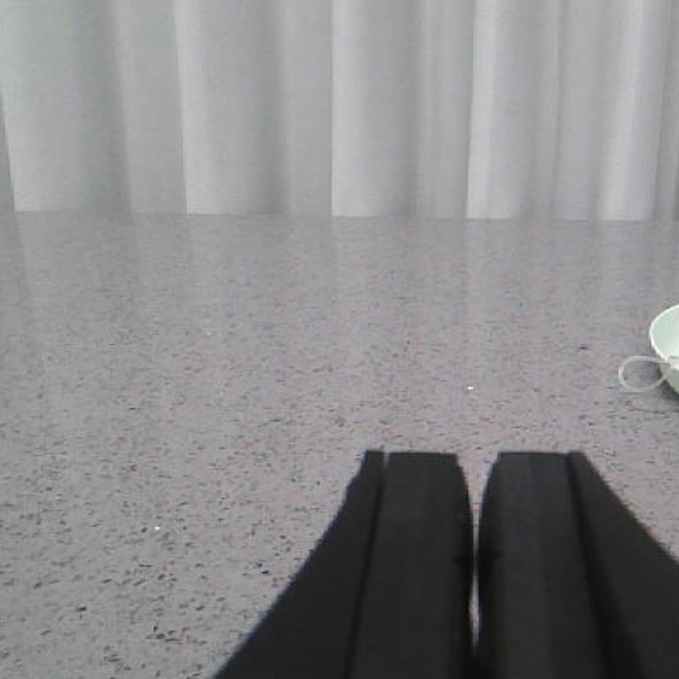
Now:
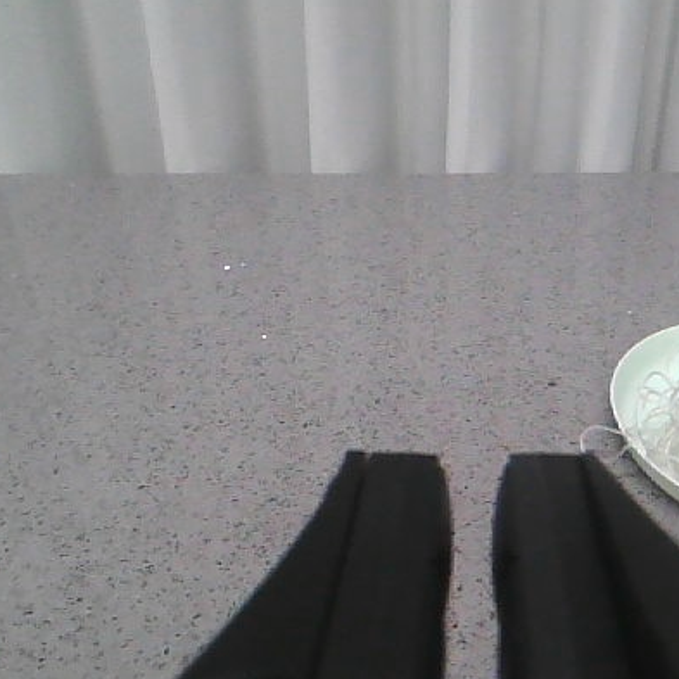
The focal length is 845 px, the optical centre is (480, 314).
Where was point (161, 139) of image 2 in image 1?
[184, 178]
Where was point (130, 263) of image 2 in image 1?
[141, 264]
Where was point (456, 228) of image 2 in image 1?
[478, 249]
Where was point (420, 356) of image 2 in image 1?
[441, 327]
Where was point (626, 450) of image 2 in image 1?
[670, 388]
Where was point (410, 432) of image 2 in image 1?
[430, 377]
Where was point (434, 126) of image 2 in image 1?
[455, 171]
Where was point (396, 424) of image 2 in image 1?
[415, 371]
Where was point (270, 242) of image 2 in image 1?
[286, 254]
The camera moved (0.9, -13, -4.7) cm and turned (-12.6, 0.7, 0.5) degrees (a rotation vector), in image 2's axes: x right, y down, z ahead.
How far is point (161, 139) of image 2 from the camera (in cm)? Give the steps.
Same point in image 1: (184, 178)
Lens distortion: small
Without the rotation = (184, 178) rotated by (12.6, -0.7, -0.5) degrees = (151, -21)
Disparity in y = -21 - 139 = -160 px
Pixels from centre = -21 - 314 = -335 px
Depth = (focal length × move down - pixels from centre × move ahead) / disparity = (845 × (-13) - (-335) × (-4.7)) / (-160) = (-10985 - 1574.5) / (-160) = -12559.5 / (-160) = 78.5 cm
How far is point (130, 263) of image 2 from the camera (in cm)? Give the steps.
Same point in image 1: (141, 264)
Lens distortion: small
Without the rotation = (141, 264) rotated by (12.6, -0.7, -0.5) degrees = (114, 74)
Disparity in y = 74 - 263 = -189 px
Pixels from centre = 74 - 314 = -240 px
Depth = (focal length × move down - pixels from centre × move ahead) / disparity = (845 × (-13) - (-240) × (-4.7)) / (-189) = (-10985 - 1128) / (-189) = -12113 / (-189) = 64.1 cm
